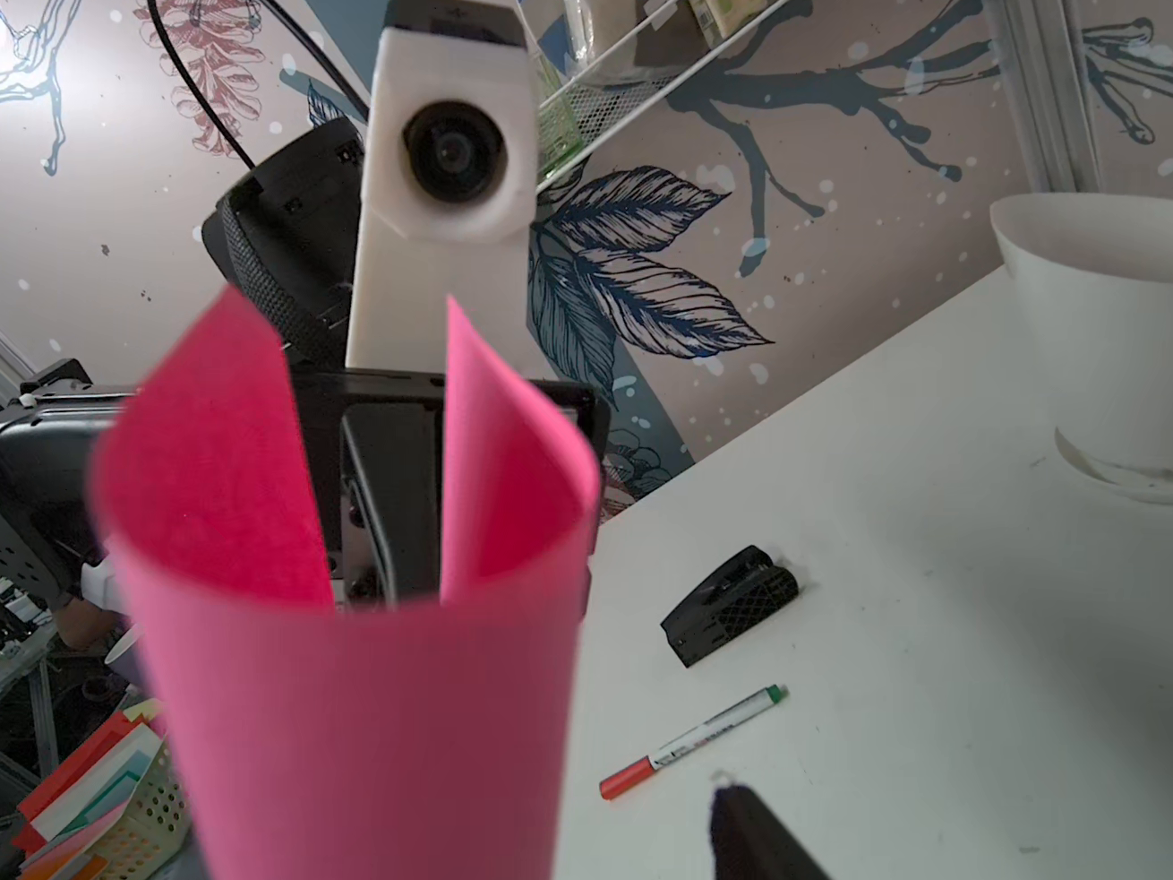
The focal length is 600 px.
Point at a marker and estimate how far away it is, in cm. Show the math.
Position in the image: (767, 697)
Edge pixels: (601, 793), (782, 688)
Apparent size = sqrt((782 - 601)**2 + (793 - 688)**2) = 209 px
Real size ~ 14.4 cm
Distance from the camera = focal length * real size / apparent size = 600 * 14.4 / 209 = 41.3 cm
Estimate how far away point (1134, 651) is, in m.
0.312
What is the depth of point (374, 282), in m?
0.146
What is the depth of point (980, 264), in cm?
68.4
